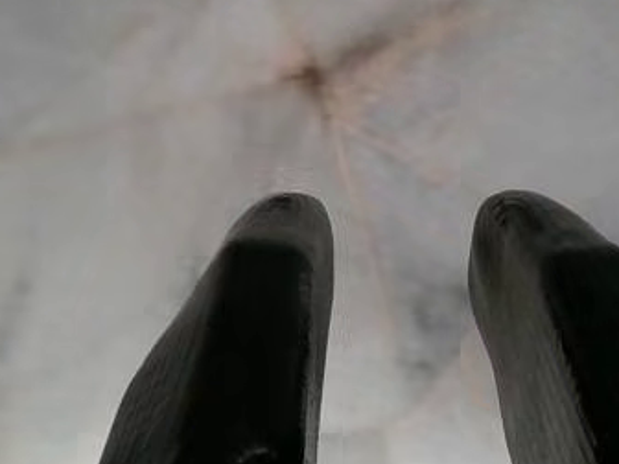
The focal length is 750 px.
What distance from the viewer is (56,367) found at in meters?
0.702

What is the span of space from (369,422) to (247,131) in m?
0.279

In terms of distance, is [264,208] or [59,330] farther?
[59,330]

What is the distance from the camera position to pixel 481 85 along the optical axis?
65.4 centimetres

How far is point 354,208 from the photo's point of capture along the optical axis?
0.667m

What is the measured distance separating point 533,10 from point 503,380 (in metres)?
0.630

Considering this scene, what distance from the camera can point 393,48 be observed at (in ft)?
2.171

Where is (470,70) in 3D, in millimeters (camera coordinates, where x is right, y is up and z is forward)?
(144, 144, 655)

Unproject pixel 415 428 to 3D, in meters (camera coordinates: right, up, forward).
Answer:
(0.093, -0.170, 0.665)

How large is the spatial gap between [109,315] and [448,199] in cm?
32.2

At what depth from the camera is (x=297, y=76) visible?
0.672 metres

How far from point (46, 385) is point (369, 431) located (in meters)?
0.294

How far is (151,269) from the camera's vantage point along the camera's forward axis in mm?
688

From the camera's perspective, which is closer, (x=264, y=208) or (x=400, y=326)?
(x=264, y=208)

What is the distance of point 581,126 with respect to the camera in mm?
644

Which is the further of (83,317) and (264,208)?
(83,317)

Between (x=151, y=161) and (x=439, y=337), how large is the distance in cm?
30.4

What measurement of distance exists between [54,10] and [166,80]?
164mm

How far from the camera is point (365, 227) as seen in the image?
2.185 ft

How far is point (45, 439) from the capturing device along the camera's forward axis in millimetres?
705

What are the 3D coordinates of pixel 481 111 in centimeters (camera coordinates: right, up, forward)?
(15.4, 10.7, 65.4)
